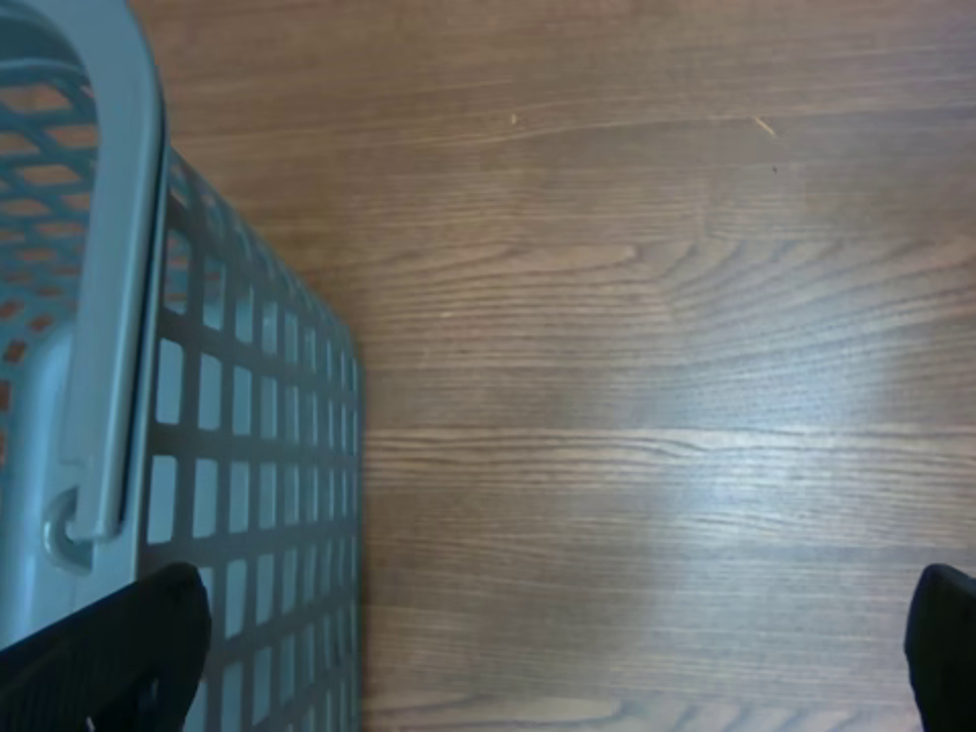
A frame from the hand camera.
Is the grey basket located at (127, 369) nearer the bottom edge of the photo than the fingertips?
No.
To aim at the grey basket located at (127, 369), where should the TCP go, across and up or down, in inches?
Left by 4.0 in; up by 0.1 in.
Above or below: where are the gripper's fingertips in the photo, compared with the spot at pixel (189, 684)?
Above.
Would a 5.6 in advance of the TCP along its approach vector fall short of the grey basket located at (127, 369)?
No.
